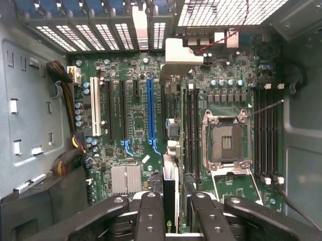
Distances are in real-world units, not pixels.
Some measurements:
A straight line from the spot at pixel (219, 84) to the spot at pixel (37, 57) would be 24.3 centimetres long.
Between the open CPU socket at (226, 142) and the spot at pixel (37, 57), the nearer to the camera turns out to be the spot at pixel (37, 57).
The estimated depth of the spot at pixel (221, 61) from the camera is 30.2 centimetres.
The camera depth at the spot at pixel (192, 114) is 30.3 centimetres.
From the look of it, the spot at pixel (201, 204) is 10.2 centimetres from the camera.
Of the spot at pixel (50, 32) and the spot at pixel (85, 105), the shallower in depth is the spot at pixel (50, 32).
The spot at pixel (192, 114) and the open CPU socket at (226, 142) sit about 6.9 centimetres from each other.
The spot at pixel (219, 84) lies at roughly 30.1 centimetres from the camera.
